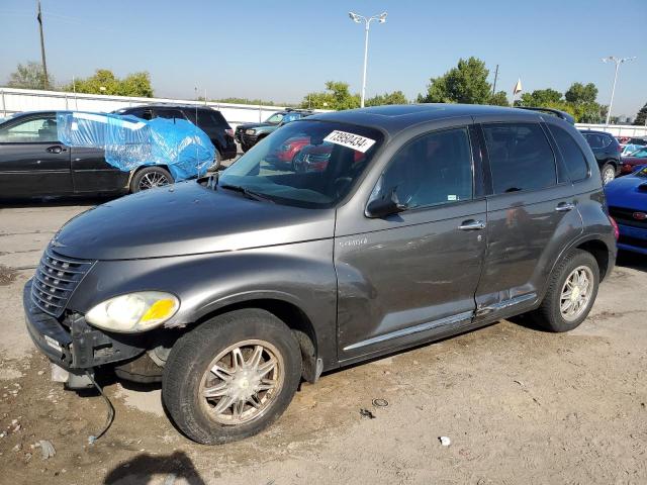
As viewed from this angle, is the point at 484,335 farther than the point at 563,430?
Yes

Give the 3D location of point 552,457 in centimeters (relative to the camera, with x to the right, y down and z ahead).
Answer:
(130, 122, 290)

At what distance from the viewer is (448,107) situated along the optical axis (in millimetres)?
4004

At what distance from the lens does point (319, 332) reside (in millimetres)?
3020

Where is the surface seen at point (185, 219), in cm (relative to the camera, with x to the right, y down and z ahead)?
(-80, -13, 297)

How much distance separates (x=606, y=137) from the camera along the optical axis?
645 inches

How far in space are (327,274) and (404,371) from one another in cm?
129

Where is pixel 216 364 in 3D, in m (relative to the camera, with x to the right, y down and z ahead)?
(-0.58, 0.66, 2.78)

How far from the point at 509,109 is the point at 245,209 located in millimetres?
2448

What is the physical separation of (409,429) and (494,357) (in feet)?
4.40

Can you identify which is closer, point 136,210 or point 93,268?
point 93,268

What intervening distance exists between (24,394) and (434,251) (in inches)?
111

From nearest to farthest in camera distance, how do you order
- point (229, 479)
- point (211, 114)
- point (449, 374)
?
point (229, 479), point (449, 374), point (211, 114)

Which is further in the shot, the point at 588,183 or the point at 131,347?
the point at 588,183

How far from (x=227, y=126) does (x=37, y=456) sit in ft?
41.2

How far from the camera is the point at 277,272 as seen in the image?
110 inches

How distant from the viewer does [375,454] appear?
2.87 meters

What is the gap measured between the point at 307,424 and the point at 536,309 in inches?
95.0

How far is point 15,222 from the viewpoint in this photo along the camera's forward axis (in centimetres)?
768

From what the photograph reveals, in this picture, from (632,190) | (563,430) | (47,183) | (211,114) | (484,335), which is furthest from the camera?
(211,114)

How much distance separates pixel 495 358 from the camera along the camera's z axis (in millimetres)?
4098

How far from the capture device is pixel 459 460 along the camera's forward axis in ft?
9.34

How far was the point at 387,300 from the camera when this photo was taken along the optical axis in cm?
325
